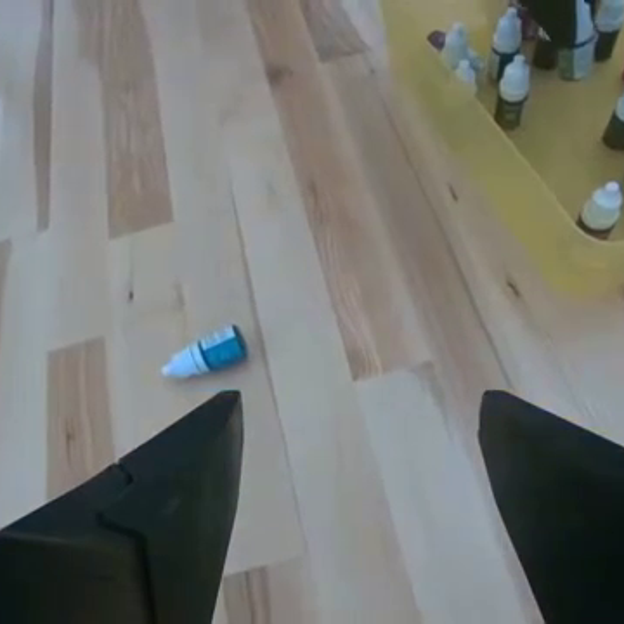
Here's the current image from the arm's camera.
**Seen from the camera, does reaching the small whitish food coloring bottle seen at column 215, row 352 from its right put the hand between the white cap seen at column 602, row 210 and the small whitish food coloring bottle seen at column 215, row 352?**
yes

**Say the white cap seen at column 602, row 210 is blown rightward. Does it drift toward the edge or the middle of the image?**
the edge

